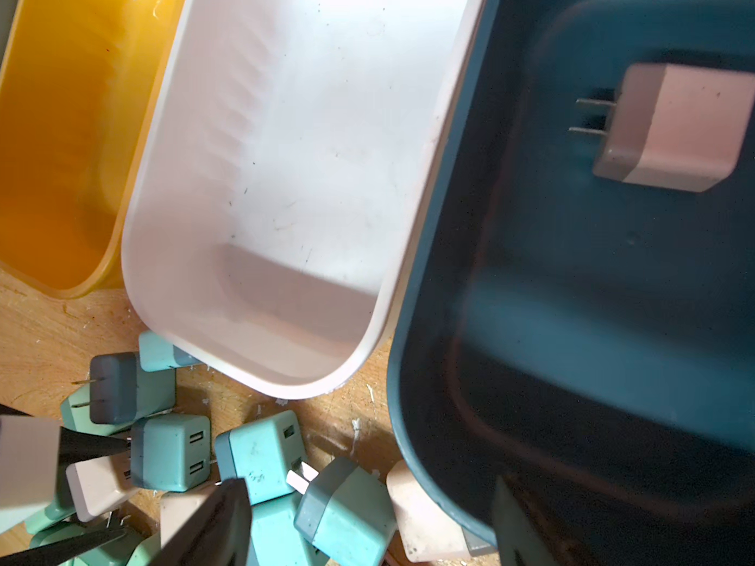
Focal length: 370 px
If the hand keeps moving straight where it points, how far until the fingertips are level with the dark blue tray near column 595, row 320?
9.0cm
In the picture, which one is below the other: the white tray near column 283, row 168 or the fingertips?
the fingertips
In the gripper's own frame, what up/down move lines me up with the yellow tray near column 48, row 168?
3.6cm up
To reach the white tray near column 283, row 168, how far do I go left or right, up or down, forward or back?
6.2cm to the left; 4.5cm up; 19.4cm forward
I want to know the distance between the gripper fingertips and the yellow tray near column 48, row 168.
36.2cm
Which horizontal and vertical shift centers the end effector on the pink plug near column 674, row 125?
12.2cm to the right; 7.7cm up
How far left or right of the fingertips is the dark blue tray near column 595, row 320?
10.7cm to the right
